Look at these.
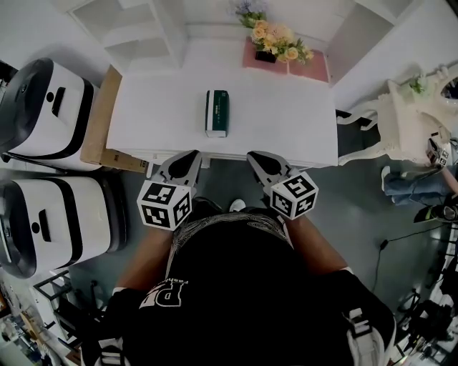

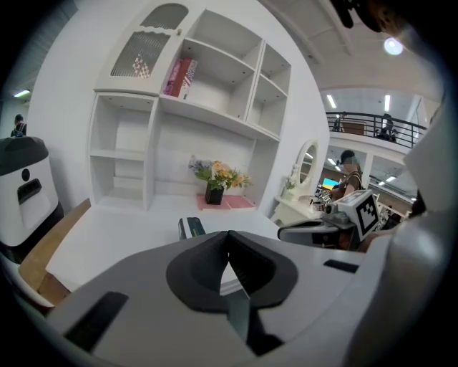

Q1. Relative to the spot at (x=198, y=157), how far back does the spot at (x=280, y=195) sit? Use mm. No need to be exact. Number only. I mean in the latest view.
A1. 571

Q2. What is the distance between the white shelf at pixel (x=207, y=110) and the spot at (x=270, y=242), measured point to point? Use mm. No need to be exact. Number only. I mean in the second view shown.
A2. 515

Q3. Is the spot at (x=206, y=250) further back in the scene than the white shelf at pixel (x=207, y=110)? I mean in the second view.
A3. Nope.

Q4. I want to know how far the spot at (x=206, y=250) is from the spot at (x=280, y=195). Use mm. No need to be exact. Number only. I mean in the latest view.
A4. 1395

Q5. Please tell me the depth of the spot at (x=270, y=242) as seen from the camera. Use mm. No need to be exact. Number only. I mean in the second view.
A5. 77

